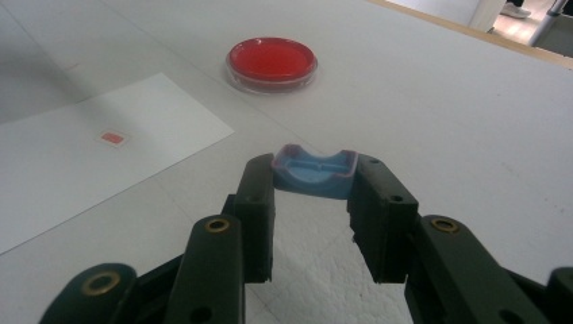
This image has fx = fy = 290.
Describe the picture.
A dark gripper holds a small blue piece above a pale work surface, with a red dish and a sheet of white paper nearby.
Determine the distance from the round red dish at (x=272, y=61) to point (x=231, y=170).
It's about 121 mm.
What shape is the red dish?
The red dish is round and shallow.
Length of the straight line joining point (x=149, y=286) and point (x=152, y=58)?
260 mm
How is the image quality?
Slightly soft and grainy
Is point (x=149, y=286) nearer the camera than the round red dish at (x=272, y=61), or is it the reverse?
Point (x=149, y=286) is nearer the lens.
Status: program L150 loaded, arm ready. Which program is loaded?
Program L150 is loaded.
